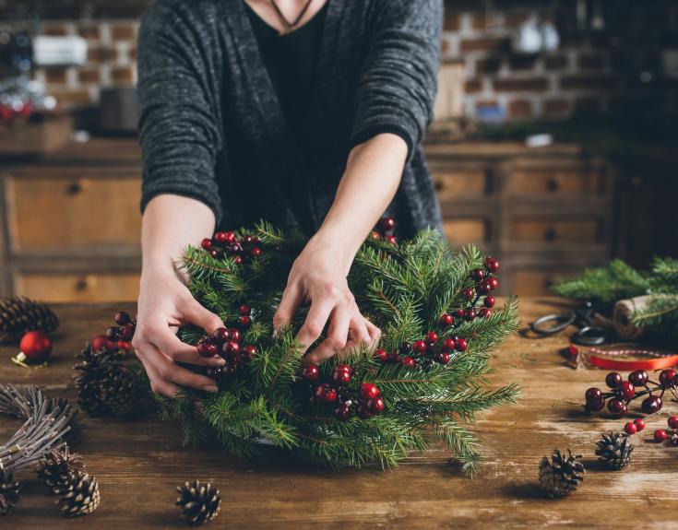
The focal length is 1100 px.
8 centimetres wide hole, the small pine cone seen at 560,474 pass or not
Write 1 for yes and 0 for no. 1
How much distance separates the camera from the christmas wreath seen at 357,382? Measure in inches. 44.9 inches
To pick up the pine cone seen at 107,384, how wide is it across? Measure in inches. 2.8 inches
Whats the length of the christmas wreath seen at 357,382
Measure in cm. 38.7 centimetres
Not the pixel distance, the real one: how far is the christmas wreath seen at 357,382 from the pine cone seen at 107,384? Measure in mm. 303 millimetres
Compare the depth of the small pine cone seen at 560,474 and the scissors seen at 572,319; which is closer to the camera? The small pine cone
